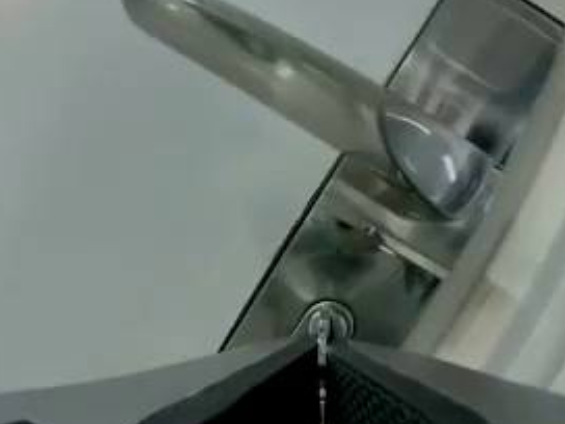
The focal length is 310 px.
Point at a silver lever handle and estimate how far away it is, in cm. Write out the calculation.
Location: (281, 71)
Endpoints: (284, 117), (323, 55)
Size in the image = √((323 − 284)² + (117 − 55)²) = 73 px
Real size ≈ 2.0 cm
Depth = focal length × real size / size in the image = 310 × 2.0 / 73 = 8.5 cm
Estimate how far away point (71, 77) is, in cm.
16.2
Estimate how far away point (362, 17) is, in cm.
15.1
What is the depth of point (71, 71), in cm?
16.3
